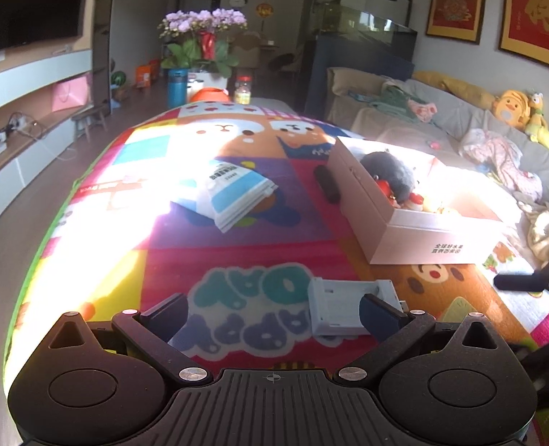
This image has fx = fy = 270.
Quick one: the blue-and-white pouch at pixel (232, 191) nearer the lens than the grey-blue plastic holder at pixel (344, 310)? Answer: nope
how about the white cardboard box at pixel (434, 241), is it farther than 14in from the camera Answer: nope
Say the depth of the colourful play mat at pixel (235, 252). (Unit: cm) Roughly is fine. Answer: Approximately 26cm.
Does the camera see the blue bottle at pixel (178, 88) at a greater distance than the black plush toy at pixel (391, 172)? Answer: yep
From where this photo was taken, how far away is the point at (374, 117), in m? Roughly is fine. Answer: I'd estimate 1.44m.
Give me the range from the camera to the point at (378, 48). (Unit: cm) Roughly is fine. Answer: Its depth is about 200cm.
